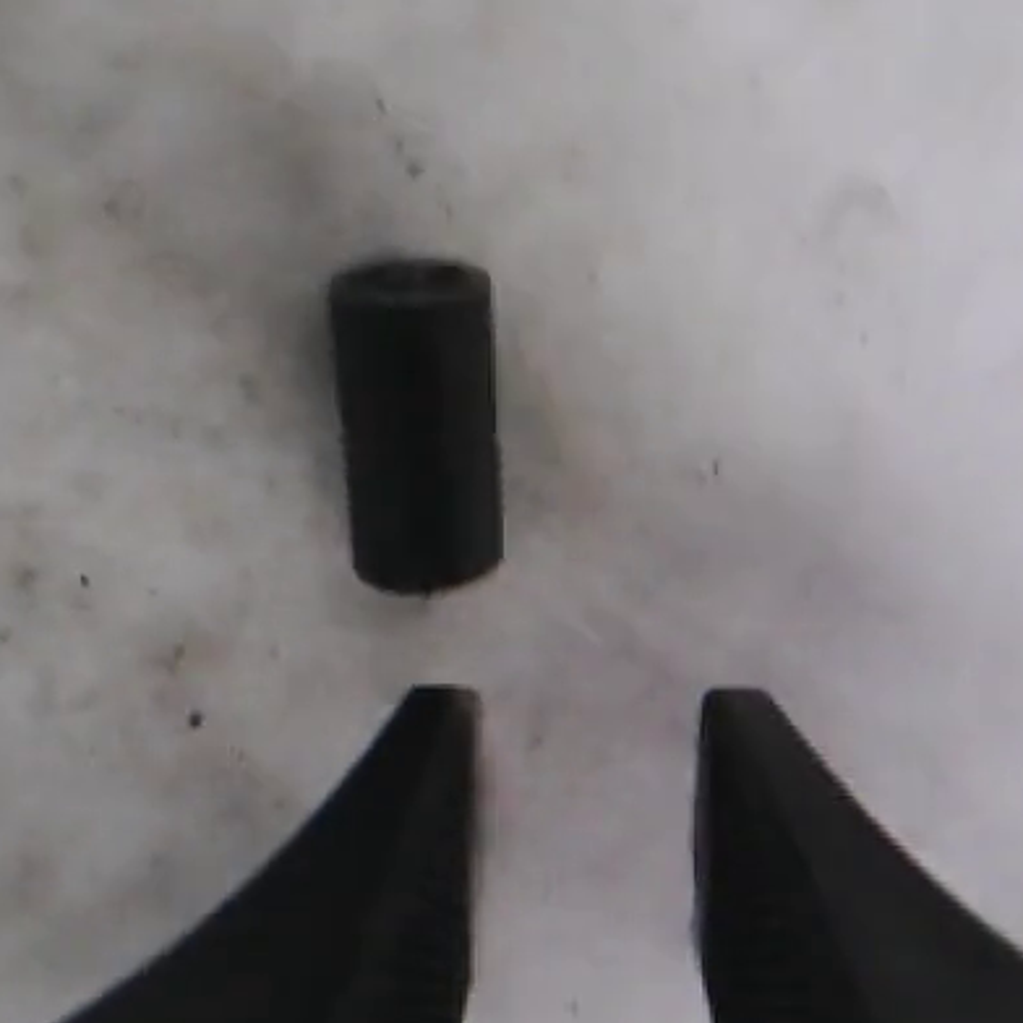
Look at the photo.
<question>Say which is more distant from the camera: the sleeve seen at (418, 429) or the bench seen at (982, 241).</question>
<answer>the bench</answer>
<question>Could a parallel gripper set to 3 cm close around the sleeve seen at (418, 429)?</question>
<answer>yes</answer>
<question>Now find how far the bench seen at (982, 241) is from the sleeve seen at (418, 429).</question>
<answer>9.6 cm</answer>
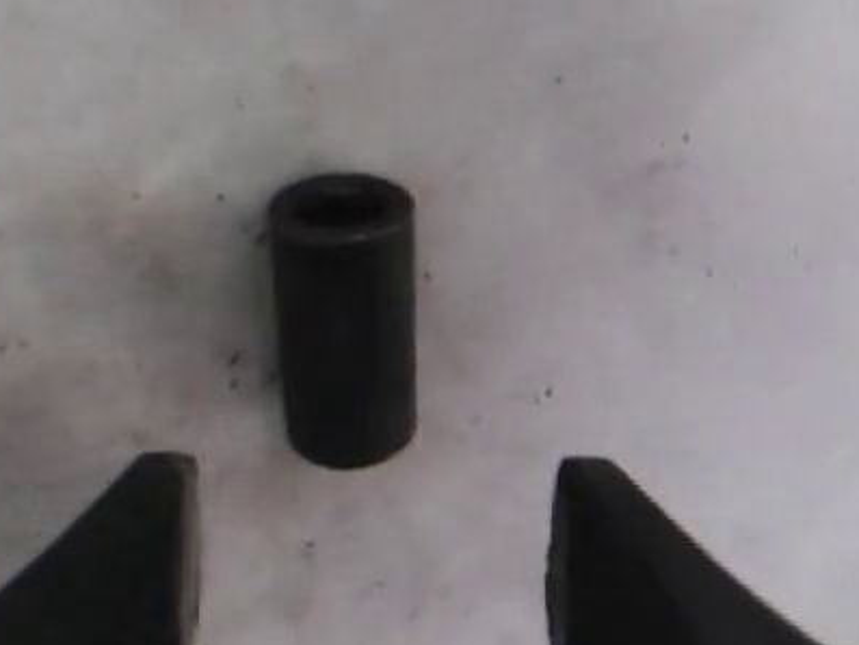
<question>Could a parallel gripper set to 0.78 cm close around the black sleeve seen at (342, 321)?</question>
<answer>no</answer>
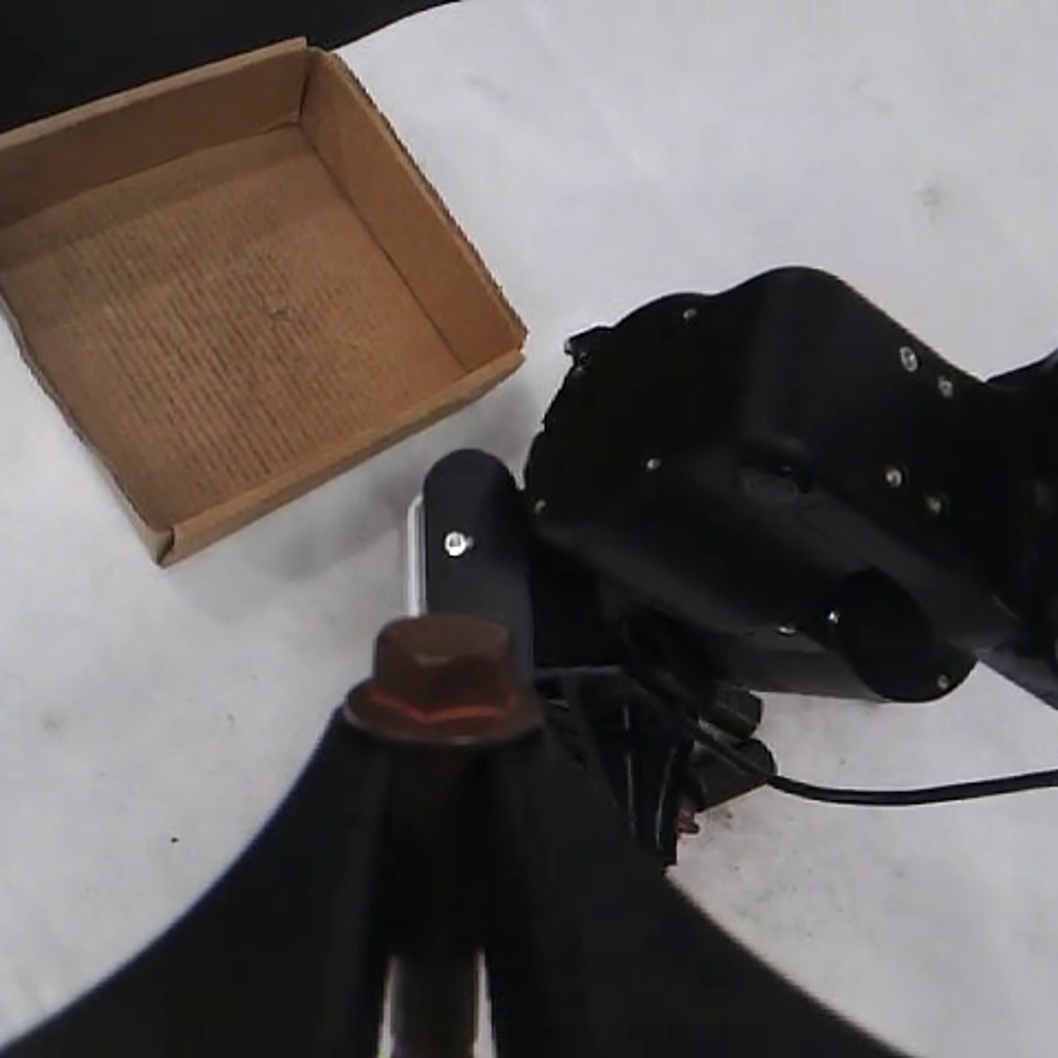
<question>Could a parallel gripper set to 10 cm close around the cardboard box seen at (230, 307)?</question>
<answer>no</answer>
